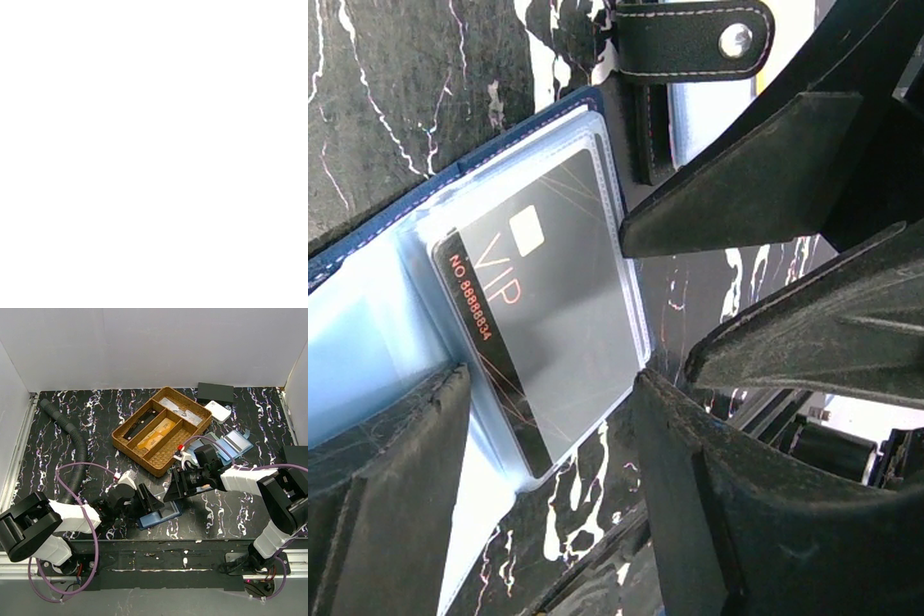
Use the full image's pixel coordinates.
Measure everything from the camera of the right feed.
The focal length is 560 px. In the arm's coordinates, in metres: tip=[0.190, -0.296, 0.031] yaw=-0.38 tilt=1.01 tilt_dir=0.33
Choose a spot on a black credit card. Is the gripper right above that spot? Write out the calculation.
Black credit card: at (549, 295)
Going straight down, the gripper lands at: (527, 372)
Gap right in the image ≈ 0.007 m
Gap up in the image ≈ 0.021 m
Image right, in the arm's axes = (cos(yaw), sin(yaw)) = (cos(-0.38), sin(-0.38)) = (0.929, -0.371)
Image up, in the arm's axes = (-sin(yaw), cos(yaw)) = (0.371, 0.929)
Move = gap right × image right + gap up × image up = 0.007 × (0.929, -0.371) + 0.021 × (0.371, 0.929) = (0.014, 0.017) m
Target = tip + move = (0.190, -0.296) + (0.014, 0.017) = (0.204, -0.279) m
Distance to move = √(0.014² + 0.017²) = 0.022 m
Lined up (within 0.02 m)? 0.022 ≥ 0.02, so no
